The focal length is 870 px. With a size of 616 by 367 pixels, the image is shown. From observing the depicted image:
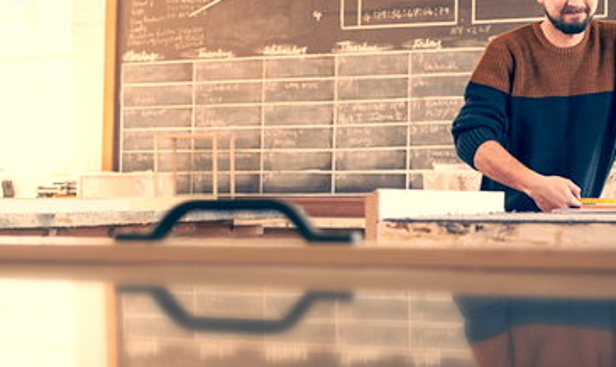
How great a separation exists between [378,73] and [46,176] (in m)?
2.42

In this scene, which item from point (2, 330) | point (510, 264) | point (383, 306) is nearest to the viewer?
point (2, 330)

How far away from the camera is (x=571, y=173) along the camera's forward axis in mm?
2214

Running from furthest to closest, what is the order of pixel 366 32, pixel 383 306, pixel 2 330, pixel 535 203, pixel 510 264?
1. pixel 366 32
2. pixel 535 203
3. pixel 510 264
4. pixel 383 306
5. pixel 2 330

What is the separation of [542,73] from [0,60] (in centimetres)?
441

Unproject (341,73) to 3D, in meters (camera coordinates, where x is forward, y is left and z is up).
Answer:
(4.47, -0.16, 0.55)

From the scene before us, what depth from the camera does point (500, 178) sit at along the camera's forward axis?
2.02 m

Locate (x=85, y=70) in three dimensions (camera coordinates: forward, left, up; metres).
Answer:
(4.89, 1.26, 0.64)

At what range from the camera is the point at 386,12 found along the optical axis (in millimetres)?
4439

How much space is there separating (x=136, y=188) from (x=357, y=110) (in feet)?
4.06

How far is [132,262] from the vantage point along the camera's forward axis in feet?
2.48

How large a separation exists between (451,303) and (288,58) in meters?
4.10

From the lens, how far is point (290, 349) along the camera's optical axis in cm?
37

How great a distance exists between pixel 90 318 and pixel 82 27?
4.68 meters

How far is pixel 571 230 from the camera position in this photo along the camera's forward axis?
4.68ft

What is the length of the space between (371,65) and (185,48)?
1.02m

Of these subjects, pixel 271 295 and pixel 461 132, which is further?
pixel 461 132

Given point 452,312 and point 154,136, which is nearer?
point 452,312

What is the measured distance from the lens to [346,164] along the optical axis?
4438mm

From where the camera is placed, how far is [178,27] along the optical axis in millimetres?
4725

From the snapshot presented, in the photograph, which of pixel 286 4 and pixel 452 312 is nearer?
pixel 452 312

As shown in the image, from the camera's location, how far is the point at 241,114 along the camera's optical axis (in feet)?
15.1

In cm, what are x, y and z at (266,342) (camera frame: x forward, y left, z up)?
(39, 2, -7)
